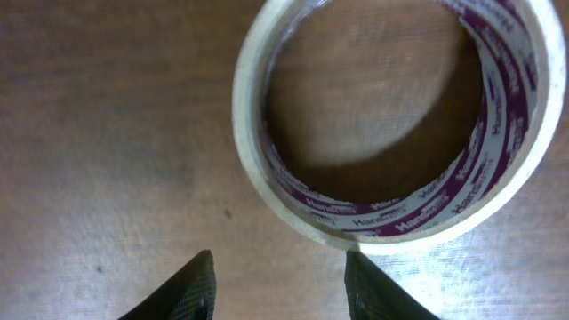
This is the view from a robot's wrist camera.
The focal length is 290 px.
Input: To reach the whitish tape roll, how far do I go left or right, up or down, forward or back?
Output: To get to the whitish tape roll: 0.064 m right, 0.072 m up and 0.016 m forward.
